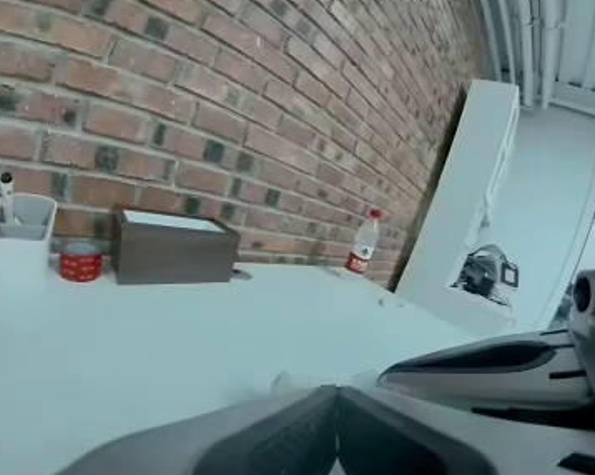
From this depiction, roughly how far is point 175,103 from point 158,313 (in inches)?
14.05

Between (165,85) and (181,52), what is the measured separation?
6.7cm

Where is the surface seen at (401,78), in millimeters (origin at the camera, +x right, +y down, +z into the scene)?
(358, -590, 796)

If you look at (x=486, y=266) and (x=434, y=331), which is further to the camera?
(x=486, y=266)

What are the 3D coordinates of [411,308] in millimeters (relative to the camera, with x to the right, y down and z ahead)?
(333, 206, 668)

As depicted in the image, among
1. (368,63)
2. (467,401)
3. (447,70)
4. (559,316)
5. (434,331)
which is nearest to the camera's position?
(467,401)

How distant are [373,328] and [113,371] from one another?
17.01 inches

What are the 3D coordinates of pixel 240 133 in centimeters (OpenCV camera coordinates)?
(-12.4, -22.1, 52.2)

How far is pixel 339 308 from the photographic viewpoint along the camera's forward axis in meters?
0.518

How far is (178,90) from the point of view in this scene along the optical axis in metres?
0.413

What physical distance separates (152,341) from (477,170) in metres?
1.407

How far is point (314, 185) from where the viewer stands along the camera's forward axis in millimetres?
716

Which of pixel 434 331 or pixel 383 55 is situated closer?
pixel 434 331

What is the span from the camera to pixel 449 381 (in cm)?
8.5

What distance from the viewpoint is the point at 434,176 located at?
128.8 centimetres

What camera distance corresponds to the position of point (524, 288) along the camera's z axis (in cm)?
151.1

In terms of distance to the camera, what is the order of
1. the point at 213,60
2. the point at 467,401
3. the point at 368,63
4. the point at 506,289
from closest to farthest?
the point at 467,401, the point at 213,60, the point at 368,63, the point at 506,289

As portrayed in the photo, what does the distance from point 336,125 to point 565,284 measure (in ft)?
7.221

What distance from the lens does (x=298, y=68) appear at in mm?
546

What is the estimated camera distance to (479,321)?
3.214 feet

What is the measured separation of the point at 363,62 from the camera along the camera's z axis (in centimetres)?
65.9

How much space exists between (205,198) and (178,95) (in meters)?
0.205
